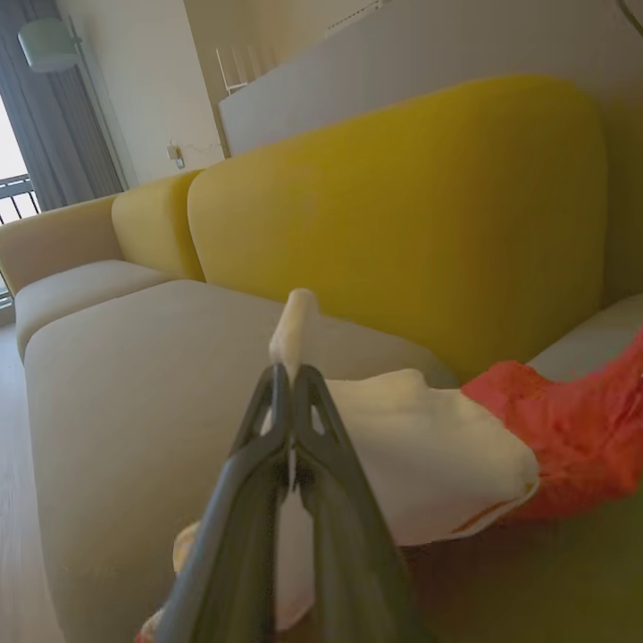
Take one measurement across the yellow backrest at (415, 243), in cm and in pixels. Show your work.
Physical size: about 43.0 cm
Opposite edges: (374, 112), (454, 368)
Size in the image = sqrt((454 - 374)^2 + (368 - 112)^2) = 268 px
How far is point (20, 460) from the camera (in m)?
1.31
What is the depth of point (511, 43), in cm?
72.0
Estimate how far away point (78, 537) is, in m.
0.44
